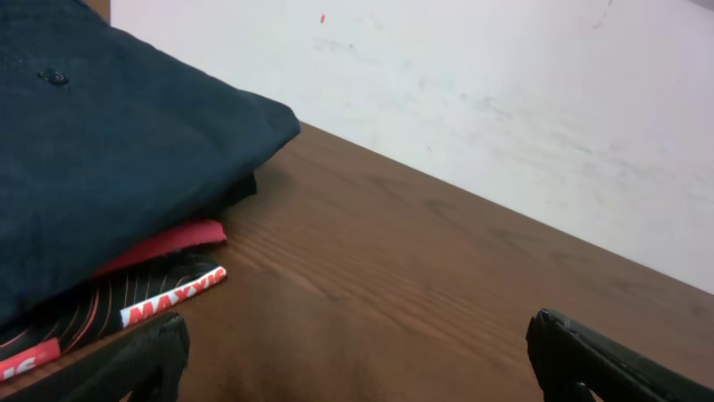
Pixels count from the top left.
how much further does the gripper need to advance to be level with the cloth at <135, 137>
1) 0.167 meters
2) 0.277 meters
-> 1) 0.167 meters
what's the side-to-side gap from the fingers to the cloth at <135, 137>
1) 0.152 meters right
2) 0.152 meters left
-> 2) 0.152 meters left
